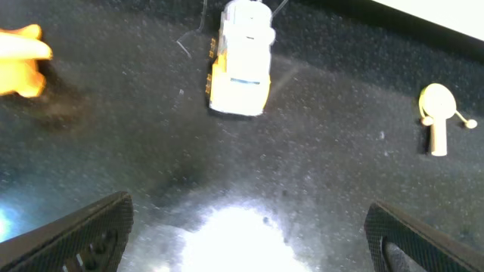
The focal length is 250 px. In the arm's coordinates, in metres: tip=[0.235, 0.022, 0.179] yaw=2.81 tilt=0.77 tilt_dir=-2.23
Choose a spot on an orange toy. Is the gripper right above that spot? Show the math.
Orange toy: pixel (23, 49)
Going straight down, the gripper lands at: (197, 209)
Offset right in the picture ≈ -0.148 m
Offset up in the picture ≈ 0.117 m
Picture right, in the arm's axes = (cos(yaw), sin(yaw)) = (cos(2.81), sin(2.81)) = (-0.946, 0.326)
Picture up, in the arm's axes = (-sin(yaw), cos(yaw)) = (-0.326, -0.946)
Move = offset right · picture right + offset up · picture up = -0.148 · (-0.946, 0.326) + 0.117 · (-0.326, -0.946) = (0.102, -0.159) m
Goal = tip + move = (0.235, 0.022) + (0.102, -0.159) = (0.337, -0.137) m
Length of the move = √(0.102² + (-0.159)²) = 0.189 m
Lined up (within 0.02 m)? 0.189 ≥ 0.02, so no
